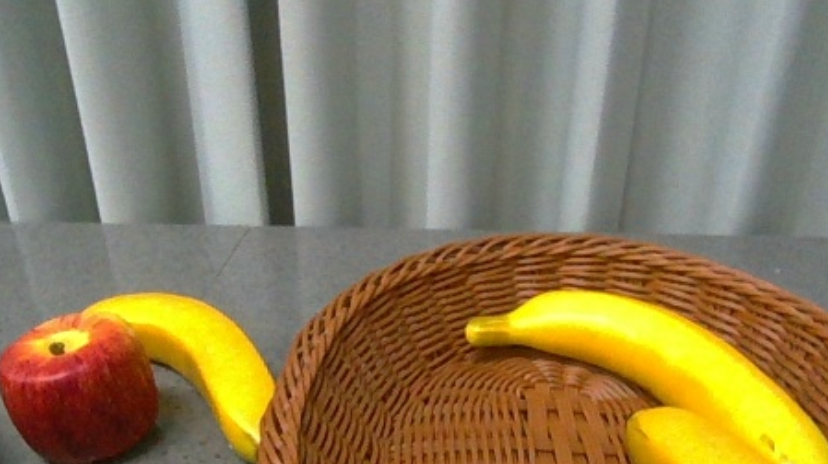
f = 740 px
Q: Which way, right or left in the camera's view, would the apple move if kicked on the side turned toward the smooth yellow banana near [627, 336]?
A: Left.
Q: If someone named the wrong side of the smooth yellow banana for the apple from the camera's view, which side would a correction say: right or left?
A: Left.
